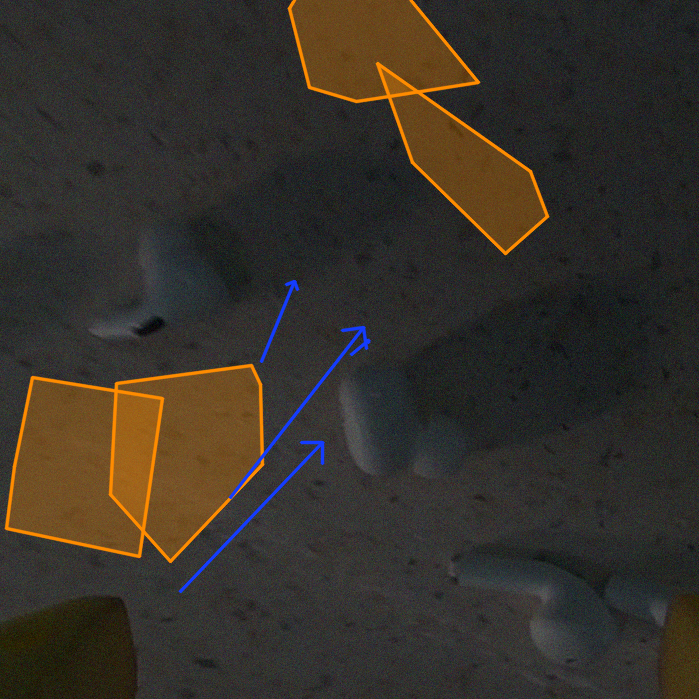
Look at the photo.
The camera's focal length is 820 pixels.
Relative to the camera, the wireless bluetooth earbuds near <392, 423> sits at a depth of 15.3 cm.
